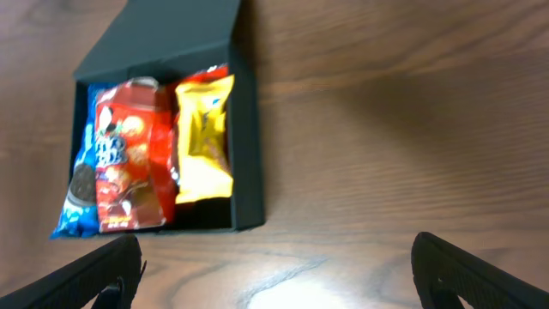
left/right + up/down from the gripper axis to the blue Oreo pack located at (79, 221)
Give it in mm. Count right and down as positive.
(-189, 101)
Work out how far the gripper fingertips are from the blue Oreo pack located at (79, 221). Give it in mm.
258
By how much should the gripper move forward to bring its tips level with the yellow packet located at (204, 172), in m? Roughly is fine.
0.14
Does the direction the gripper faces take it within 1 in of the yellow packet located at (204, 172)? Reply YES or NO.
NO
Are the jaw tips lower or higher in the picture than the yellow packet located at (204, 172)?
lower
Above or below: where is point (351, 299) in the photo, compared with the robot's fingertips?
below
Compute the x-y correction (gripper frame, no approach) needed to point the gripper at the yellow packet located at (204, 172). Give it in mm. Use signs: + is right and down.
(-59, 44)
